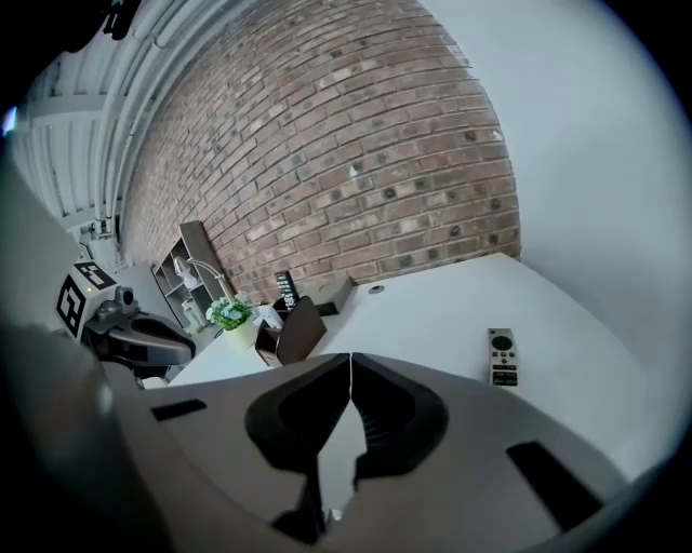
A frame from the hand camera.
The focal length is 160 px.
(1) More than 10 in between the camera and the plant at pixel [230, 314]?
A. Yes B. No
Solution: A
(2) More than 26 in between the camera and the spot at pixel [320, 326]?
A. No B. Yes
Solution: A
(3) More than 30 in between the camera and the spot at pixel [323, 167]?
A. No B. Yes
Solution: A
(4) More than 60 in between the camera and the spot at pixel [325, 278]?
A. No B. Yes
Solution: A
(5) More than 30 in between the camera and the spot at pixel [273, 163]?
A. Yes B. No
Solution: B
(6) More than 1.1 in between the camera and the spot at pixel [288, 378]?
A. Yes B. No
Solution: A
